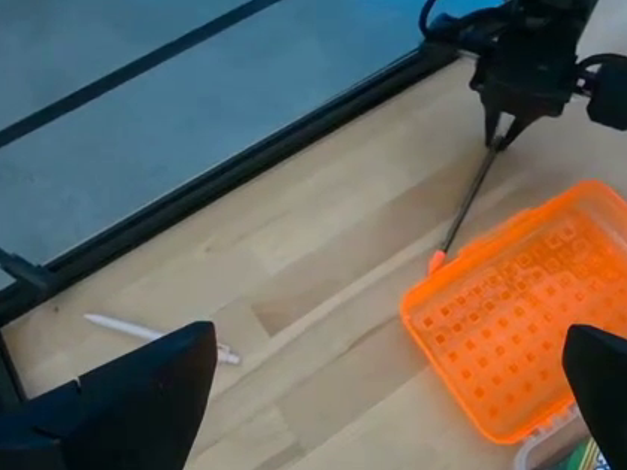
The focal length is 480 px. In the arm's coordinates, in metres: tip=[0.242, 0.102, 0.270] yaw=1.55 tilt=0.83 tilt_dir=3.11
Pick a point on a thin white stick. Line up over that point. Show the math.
Thin white stick: pixel (103, 321)
Where the gripper would land: (356, 467)
Offset right in the image ~ -0.213 m
Offset up in the image ~ 0.117 m
Image right, in the arm's axes = (cos(yaw), sin(yaw)) = (cos(1.55), sin(1.55)) = (0.021, 1.000)
Image up, in the arm's axes = (-sin(yaw), cos(yaw)) = (-1.000, 0.021)
Move = offset right * image right + offset up * image up = -0.213 * (0.021, 1.000) + 0.117 * (-1.000, 0.021) = (-0.121, -0.211) m
Goal = tip + move = (0.242, 0.102) + (-0.121, -0.211) = (0.121, -0.109) m
Length of the move = sqrt((-0.121)**2 + (-0.211)**2) = 0.243 m
Already lined up (within 0.02 m)? 0.243 >= 0.02, so no
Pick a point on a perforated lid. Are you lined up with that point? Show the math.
Perforated lid: pixel (574, 264)
Where the gripper would land: (356, 467)
Offset right in the image ~ 0.191 m
Offset up in the image ~ 0.160 m
Image right, in the arm's axes = (cos(yaw), sin(yaw)) = (cos(1.55), sin(1.55)) = (0.021, 1.000)
Image up, in the arm's axes = (-sin(yaw), cos(yaw)) = (-1.000, 0.021)
Move = offset right * image right + offset up * image up = 0.191 * (0.021, 1.000) + 0.160 * (-1.000, 0.021) = (-0.156, 0.194) m
Goal = tip + move = (0.242, 0.102) + (-0.156, 0.194) = (0.086, 0.296) m
Length of the move = sqrt((-0.156)**2 + 0.194**2) = 0.249 m
Lined up (within 0.02 m)? 0.249 >= 0.02, so no
